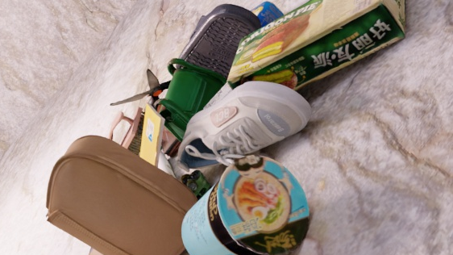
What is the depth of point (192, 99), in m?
1.166
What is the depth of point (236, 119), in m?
0.942
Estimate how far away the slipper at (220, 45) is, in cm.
123.6
